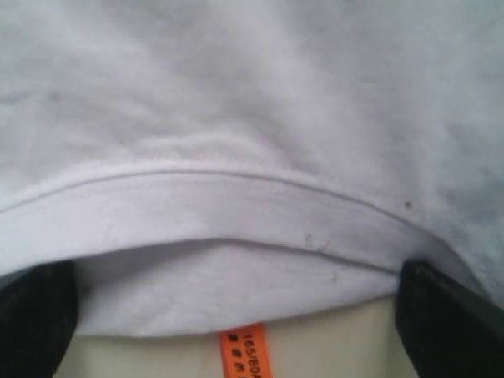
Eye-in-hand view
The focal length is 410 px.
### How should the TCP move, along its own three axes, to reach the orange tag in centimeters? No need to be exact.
0 cm right, then 2 cm down, then 1 cm back

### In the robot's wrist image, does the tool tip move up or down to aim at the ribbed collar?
up

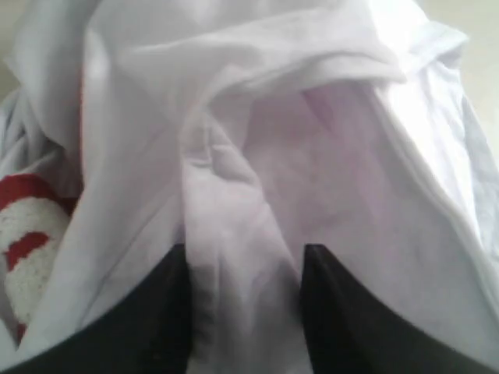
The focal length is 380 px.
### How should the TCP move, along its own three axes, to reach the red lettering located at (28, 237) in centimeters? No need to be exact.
8 cm left, then 0 cm up, then 2 cm forward

